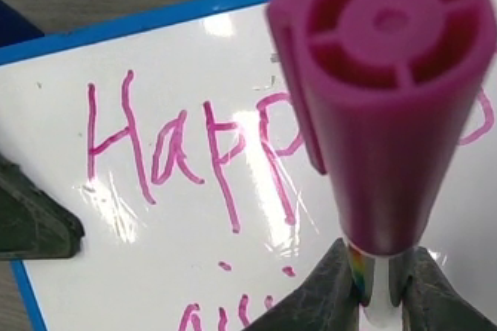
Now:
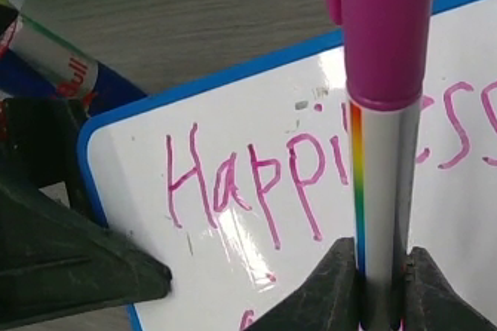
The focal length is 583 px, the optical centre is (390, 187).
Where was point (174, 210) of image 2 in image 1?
[96, 179]
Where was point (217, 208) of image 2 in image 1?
[156, 180]
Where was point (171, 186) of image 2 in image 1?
[93, 149]
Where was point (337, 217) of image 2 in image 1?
[319, 198]
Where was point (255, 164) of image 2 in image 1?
[212, 126]
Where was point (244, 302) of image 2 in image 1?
[187, 293]
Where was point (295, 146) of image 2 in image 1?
[268, 107]
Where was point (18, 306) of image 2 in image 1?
out of view
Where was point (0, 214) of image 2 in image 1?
out of view
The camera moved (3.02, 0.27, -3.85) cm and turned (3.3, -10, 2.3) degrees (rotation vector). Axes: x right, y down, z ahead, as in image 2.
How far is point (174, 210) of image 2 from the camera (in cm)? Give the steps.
Match in image 1: (96, 179)
Lens distortion: small
With the camera's turn undone = (96, 179) rotated by (-3.3, 10, -2.3) degrees = (215, 221)
Shift in x = 215 - 174 = 41 px
Pixels from centre = 215 - 390 = -175 px
Depth = (focal length × move right - pixels from centre × move ahead) / shift = (583 × 3.02 - (-175) × (-3.85)) / 41 = (1760.66 - 673.75) / 41 = 1086.91 / 41 = 26.5 cm
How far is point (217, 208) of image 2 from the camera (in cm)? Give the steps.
Match in image 1: (156, 180)
Lens distortion: small
With the camera's turn undone = (156, 180) rotated by (-3.3, 10, -2.3) degrees = (268, 220)
Shift in x = 268 - 217 = 51 px
Pixels from centre = 268 - 390 = -122 px
Depth = (focal length × move right - pixels from centre × move ahead) / shift = (583 × 3.02 - (-122) × (-3.85)) / 51 = (1760.66 - 469.7) / 51 = 1290.96 / 51 = 25.3 cm
